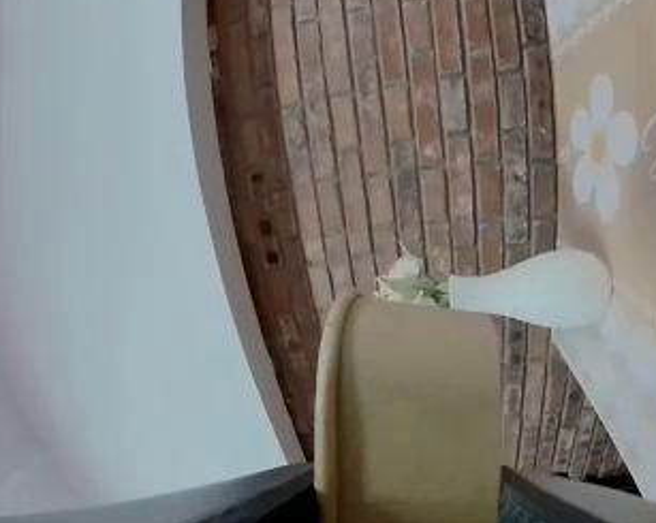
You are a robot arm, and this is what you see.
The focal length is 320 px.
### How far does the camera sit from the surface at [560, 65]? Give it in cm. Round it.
~39 cm.

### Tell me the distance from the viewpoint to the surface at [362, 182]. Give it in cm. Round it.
~73 cm.

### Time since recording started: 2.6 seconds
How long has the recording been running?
The recording has been running for 2.6 seconds.

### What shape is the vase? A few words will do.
Bulbous with a narrow neck

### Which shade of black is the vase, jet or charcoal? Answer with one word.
White

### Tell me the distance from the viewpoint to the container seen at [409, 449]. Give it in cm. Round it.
~8 cm.

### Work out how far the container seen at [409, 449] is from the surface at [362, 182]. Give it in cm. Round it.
~69 cm.

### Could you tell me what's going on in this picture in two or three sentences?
The view is turned sideways, with a tan object with a rounded rim at the bottom, between the dark tips of a gripper. Behind it, a white vase holding pale flowers stands on a beige cloth with a flower pattern. Reddish-brown brickwork fills the background, and a large, smooth white surface with a curved edge takes up the left side.

